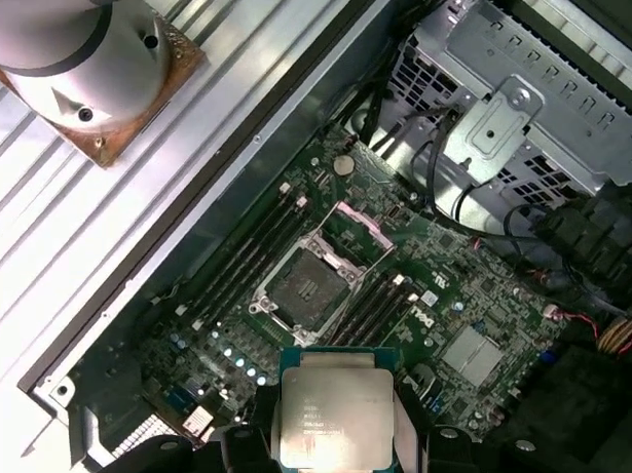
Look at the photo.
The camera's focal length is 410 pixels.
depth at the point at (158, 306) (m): 0.362
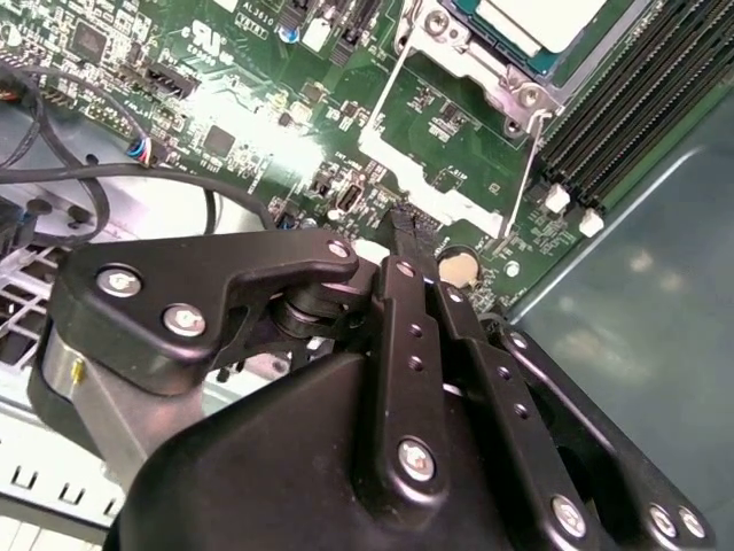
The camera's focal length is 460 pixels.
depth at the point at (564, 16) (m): 0.160
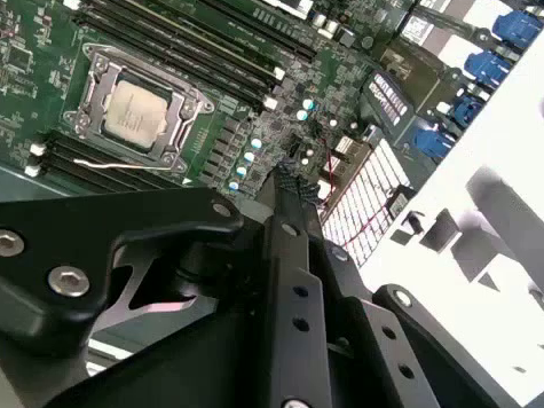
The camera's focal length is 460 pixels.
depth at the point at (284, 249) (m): 0.107
